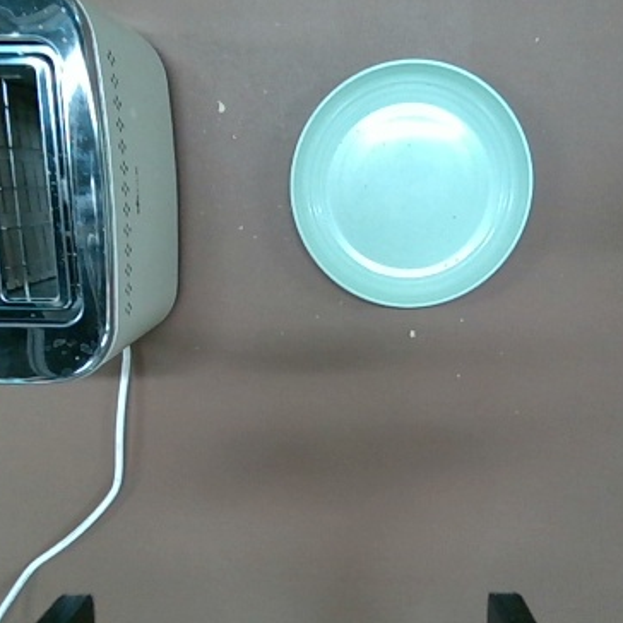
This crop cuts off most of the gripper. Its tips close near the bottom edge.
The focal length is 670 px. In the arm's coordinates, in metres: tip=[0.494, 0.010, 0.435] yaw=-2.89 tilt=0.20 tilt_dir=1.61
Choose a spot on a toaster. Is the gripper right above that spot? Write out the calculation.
Toaster: at (53, 88)
Spot straight below the gripper: (344, 290)
Error right in the image ≈ -0.162 m
Error up in the image ≈ 0.151 m
Image right, in the arm's axes = (cos(yaw), sin(yaw)) = (cos(-2.89), sin(-2.89)) = (-0.969, -0.249)
Image up, in the arm's axes = (-sin(yaw), cos(yaw)) = (0.249, -0.969)
Move = error right × image right + error up × image up = -0.162 × (-0.969, -0.249) + 0.151 × (0.249, -0.969) = (0.195, -0.106) m
Target = tip + move = (0.494, 0.010) + (0.195, -0.106) = (0.689, -0.096) m
Distance to move = √(0.195² + (-0.106)²) = 0.222 m
Lined up (within 0.02 m)? 0.222 ≥ 0.02, so no
